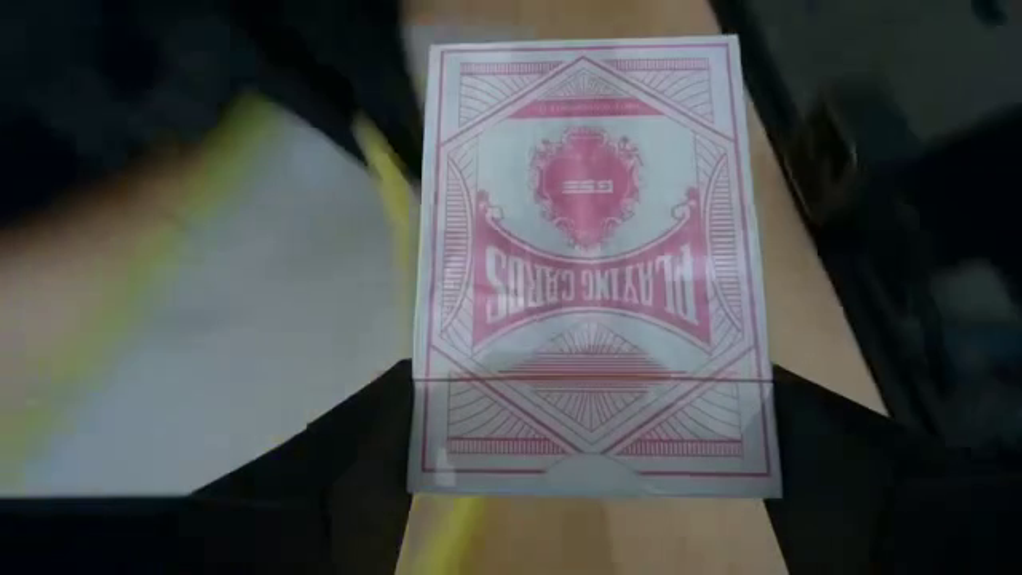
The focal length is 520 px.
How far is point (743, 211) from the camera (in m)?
0.104
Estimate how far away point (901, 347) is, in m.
0.224
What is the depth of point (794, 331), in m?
0.236
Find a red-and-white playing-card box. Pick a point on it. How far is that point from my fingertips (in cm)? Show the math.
Where the fingertips would meet: at (563, 383), depth ≈ 11.0 cm
Red-and-white playing-card box: at (590, 240), depth ≈ 10.5 cm
Forward = object depth − fingertip depth = 10.5 − 11.0 = -0.5 cm
Right of the fingertips ≈ 0.5 cm
Down from the fingertips ≈ -3.0 cm
Distance = √(forward² + right² + down²) = √((-0.5)² + 0.5² + (-3.0)²) = 3.1 cm
